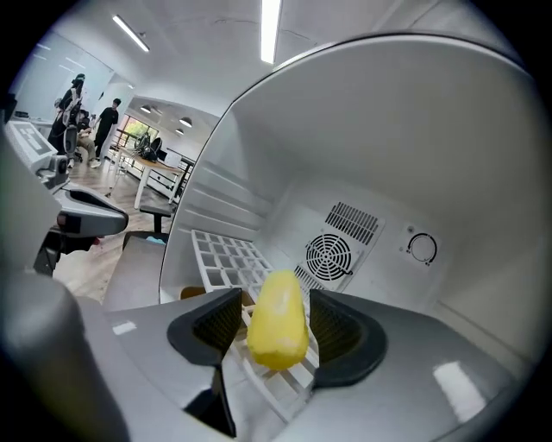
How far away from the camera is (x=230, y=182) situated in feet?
0.766

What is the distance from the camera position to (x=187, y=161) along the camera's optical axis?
7.845ft

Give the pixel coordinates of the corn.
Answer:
(276, 321)

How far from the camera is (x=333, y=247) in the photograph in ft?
0.695

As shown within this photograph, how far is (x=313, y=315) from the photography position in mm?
87

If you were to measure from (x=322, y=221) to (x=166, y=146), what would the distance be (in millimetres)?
5439

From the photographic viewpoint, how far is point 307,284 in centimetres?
22.8

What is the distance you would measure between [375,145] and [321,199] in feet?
0.508

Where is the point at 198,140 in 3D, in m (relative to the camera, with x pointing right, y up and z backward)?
(-2.531, 2.639, -3.469)

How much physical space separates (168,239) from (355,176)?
1.166 ft

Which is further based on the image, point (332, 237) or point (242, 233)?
point (242, 233)

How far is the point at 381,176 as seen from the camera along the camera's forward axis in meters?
0.146

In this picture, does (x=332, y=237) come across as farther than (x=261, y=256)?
No

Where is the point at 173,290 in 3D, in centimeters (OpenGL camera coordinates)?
(-23.6, -15.9, -23.2)

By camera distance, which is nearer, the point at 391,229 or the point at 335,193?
the point at 391,229

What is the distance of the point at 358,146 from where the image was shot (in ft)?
0.418

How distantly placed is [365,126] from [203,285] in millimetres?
418

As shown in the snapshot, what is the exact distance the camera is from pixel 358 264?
0.598 feet
